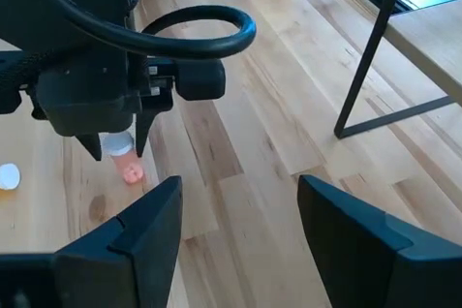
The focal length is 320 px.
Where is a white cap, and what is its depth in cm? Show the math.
Location: (8, 175)
Endpoints: (8, 164), (8, 189)
Apparent span = 189 − 164 = 25 px
Physical span ≈ 2.6 cm
Depth = focal length × physical span ÷ apparent span = 320 × 2.6 ÷ 25 = 33.3 cm
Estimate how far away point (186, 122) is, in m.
0.377
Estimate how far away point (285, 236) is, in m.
0.289
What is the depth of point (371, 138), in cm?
35.1
